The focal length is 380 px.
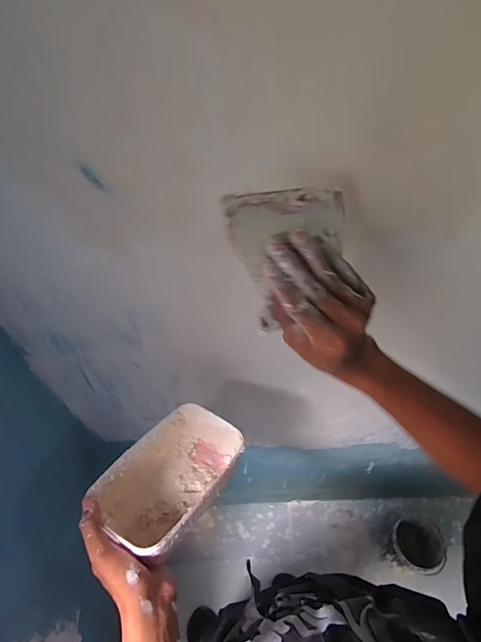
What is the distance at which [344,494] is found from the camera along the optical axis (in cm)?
152.8

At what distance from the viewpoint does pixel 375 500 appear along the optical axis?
1.509 metres

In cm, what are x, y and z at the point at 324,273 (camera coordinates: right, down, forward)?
(7.1, -3.8, 31.8)

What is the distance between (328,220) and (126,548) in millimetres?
388

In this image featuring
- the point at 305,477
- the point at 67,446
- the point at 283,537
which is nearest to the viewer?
the point at 67,446

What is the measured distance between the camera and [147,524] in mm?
465

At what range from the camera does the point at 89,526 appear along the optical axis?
393 mm

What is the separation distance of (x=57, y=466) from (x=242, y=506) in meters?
0.997

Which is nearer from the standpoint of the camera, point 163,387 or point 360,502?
point 163,387

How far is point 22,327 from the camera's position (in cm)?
54.6

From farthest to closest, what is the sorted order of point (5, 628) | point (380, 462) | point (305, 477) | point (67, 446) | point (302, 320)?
point (305, 477)
point (380, 462)
point (67, 446)
point (5, 628)
point (302, 320)

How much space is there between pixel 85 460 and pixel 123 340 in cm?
36.3

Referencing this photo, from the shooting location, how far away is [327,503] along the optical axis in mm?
1467

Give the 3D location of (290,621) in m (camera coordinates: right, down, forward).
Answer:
(0.055, 0.326, 0.380)

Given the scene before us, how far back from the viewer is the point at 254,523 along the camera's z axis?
4.705 ft

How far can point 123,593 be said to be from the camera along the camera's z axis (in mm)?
369

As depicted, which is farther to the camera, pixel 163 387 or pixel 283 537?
pixel 283 537

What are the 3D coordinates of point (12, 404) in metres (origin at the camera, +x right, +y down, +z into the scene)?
(-0.337, 0.129, 0.582)

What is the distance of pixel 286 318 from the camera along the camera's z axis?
1.051ft

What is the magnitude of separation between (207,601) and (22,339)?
1.271 m

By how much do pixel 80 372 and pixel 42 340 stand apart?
98 millimetres

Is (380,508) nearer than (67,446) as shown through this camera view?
No

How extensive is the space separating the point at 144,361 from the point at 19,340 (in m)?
0.173
